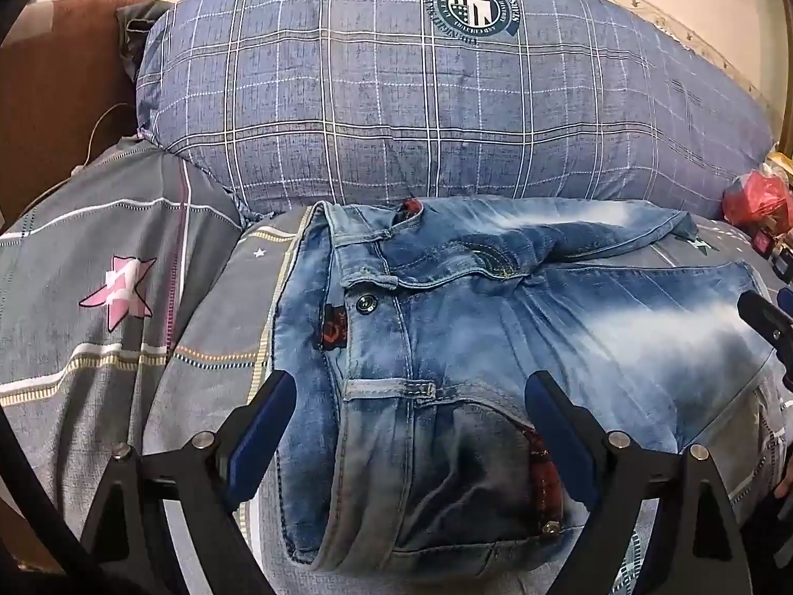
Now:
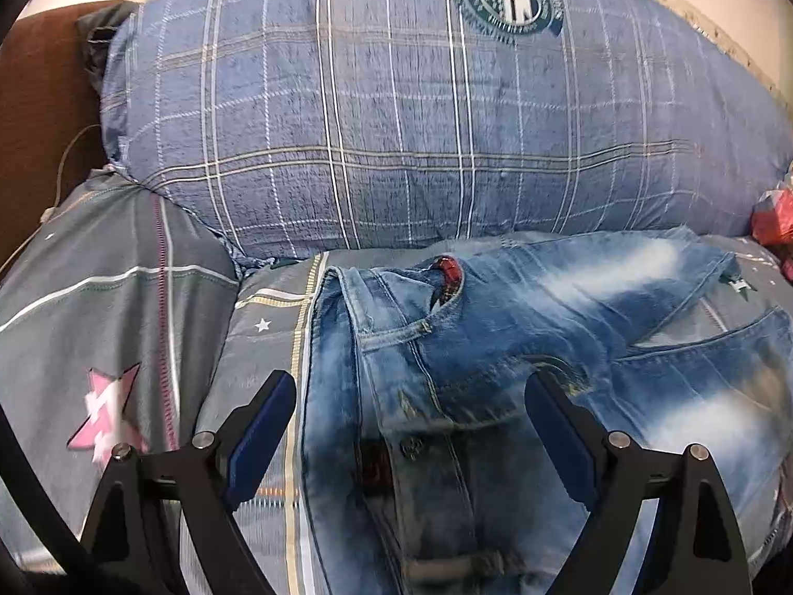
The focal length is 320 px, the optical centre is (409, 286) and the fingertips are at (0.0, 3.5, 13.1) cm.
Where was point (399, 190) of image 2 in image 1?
[378, 155]
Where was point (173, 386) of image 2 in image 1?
[180, 280]
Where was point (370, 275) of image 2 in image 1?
[349, 207]
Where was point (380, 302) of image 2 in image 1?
[354, 221]
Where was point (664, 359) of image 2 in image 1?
[605, 273]
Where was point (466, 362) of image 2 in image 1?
[416, 253]
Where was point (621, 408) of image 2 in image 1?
[559, 302]
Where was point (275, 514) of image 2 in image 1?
[244, 373]
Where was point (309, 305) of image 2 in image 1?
[298, 237]
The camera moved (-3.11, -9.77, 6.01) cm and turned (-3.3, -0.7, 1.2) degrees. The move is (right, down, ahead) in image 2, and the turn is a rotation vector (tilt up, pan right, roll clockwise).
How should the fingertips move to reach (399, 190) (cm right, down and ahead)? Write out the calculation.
Match in image 1: (378, 155)
Lens distortion: too large to triangulate
Estimated depth ≈ 35.1 cm
Right of the camera ≈ -1.0 cm
Down from the camera ≈ -10.9 cm
Offset = (right, down, depth) − fingertips = (-1.0, -10.9, 35.1) − (0.0, 3.5, 13.1) = (-1.0, -14.4, 22.0) cm
Would closing now pinch that exact spot? no
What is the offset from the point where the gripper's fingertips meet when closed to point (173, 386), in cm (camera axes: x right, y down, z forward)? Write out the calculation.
Match in image 1: (180, 280)
Lens distortion: too large to triangulate
Estimated depth ≈ 19.9 cm
Right of the camera ≈ -19.2 cm
Down from the camera ≈ 8.1 cm
Offset = (right, down, depth) − fingertips = (-19.2, 8.1, 19.9) − (0.0, 3.5, 13.1) = (-19.2, 4.6, 6.8) cm
Would closing now pinch that exact spot? no
